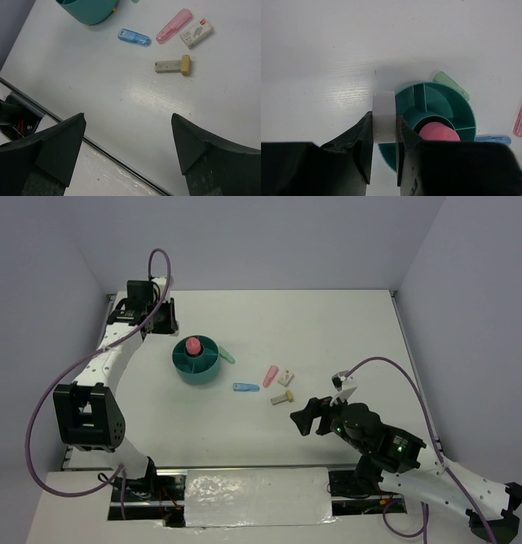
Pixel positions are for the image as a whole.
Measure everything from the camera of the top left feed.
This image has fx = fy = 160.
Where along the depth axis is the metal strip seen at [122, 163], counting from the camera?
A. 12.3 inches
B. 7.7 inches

A.

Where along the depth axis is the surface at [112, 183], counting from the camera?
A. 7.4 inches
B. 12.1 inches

B.

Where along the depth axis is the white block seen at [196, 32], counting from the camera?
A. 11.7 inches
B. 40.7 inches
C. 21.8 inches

A.

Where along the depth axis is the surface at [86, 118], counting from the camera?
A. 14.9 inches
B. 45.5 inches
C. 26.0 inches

A.

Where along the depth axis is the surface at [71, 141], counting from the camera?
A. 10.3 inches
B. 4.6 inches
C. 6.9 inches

B.

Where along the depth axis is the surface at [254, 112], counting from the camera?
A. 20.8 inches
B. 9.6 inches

B.

